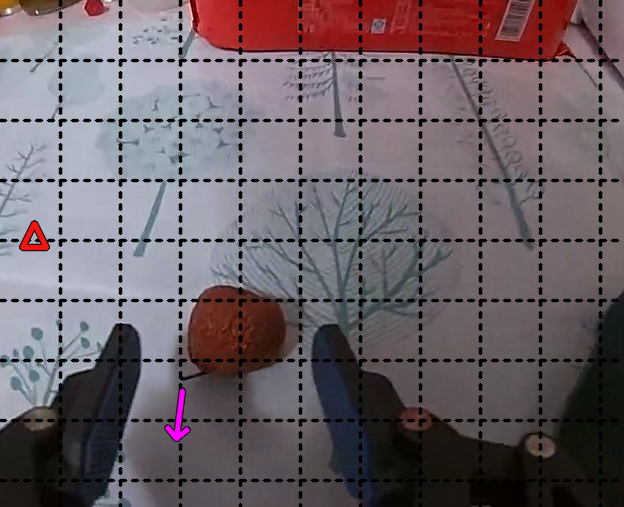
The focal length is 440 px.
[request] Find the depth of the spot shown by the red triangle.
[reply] 17.0 centimeters
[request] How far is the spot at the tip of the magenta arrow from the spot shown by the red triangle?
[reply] 11.4 centimeters
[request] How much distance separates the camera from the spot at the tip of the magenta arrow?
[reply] 12.9 centimeters
